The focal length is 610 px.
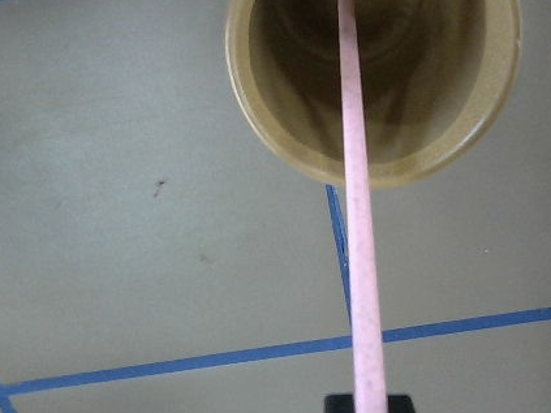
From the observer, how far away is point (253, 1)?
0.558 feet

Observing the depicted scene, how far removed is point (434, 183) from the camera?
12.69 inches

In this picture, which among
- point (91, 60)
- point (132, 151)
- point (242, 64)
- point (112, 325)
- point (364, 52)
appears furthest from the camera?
point (112, 325)

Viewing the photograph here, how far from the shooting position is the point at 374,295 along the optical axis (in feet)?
0.527

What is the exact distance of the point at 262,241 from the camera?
34.6 centimetres

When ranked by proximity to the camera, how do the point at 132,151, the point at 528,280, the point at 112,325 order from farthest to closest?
the point at 112,325 → the point at 528,280 → the point at 132,151

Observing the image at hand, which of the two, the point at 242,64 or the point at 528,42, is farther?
the point at 528,42

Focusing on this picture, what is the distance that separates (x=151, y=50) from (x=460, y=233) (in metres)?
0.191

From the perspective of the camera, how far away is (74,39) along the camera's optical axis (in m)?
0.296

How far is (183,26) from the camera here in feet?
0.950

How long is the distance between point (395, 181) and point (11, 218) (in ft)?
0.805

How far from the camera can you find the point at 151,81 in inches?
11.95

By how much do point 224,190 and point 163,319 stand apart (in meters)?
0.099

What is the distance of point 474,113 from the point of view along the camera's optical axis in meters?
0.174

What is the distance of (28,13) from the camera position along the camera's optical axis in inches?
11.46

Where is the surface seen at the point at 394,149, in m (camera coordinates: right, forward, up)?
(0.038, 0.192, 0.018)

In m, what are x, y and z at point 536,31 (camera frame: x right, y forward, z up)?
(0.124, 0.280, 0.083)

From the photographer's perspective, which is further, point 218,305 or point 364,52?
point 218,305

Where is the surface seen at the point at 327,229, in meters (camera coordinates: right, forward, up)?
(0.029, 0.340, -0.013)

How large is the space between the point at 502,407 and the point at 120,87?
1.040 feet

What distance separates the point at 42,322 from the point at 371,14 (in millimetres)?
268

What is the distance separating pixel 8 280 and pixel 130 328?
0.076m

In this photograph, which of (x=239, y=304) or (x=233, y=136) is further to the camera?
(x=239, y=304)
